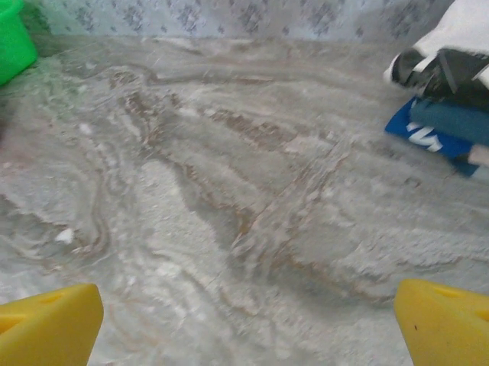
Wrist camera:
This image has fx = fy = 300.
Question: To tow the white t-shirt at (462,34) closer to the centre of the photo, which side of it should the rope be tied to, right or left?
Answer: Left.

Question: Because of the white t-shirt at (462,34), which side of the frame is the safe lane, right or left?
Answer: Left.

